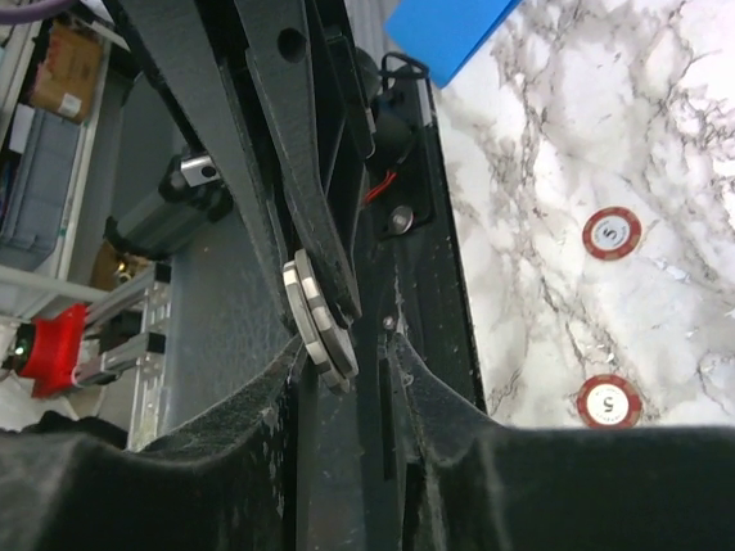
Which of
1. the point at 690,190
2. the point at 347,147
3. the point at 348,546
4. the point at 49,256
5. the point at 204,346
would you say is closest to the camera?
the point at 347,147

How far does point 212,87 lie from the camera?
0.141 metres

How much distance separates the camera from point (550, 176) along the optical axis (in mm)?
406

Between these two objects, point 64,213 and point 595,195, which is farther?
point 64,213

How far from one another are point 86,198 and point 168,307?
2077mm

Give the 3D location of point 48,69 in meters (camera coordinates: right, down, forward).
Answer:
(-1.592, -1.026, 2.505)

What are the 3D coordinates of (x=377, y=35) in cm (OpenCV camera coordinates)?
(1.2, -29.7, 62.1)

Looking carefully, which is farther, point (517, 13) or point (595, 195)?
point (517, 13)

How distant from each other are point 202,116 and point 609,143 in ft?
1.100

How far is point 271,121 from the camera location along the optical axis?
144 mm

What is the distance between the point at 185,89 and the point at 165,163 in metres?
0.604

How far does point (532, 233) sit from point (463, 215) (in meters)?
0.072

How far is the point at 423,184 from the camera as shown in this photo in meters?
0.489

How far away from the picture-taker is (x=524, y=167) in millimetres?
425

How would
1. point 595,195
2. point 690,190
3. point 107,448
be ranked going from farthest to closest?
point 595,195 → point 690,190 → point 107,448

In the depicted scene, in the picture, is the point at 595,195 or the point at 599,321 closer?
the point at 599,321

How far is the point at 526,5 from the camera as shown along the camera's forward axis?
471mm

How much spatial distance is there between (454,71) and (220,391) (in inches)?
18.15

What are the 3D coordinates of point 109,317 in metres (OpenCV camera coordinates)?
(-0.500, 0.082, 0.979)

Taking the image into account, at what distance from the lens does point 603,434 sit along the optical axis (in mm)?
33

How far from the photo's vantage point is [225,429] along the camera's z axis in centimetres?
7.8

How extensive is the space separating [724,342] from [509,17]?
0.353 meters

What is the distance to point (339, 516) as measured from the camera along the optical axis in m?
0.449
